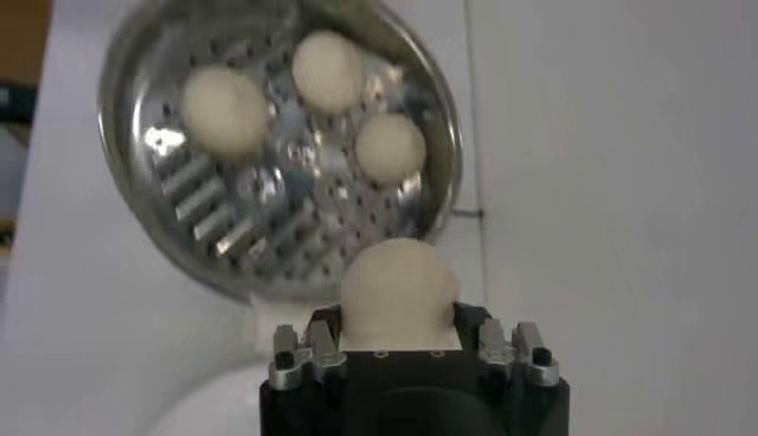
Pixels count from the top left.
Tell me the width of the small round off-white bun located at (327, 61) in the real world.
7.1 cm

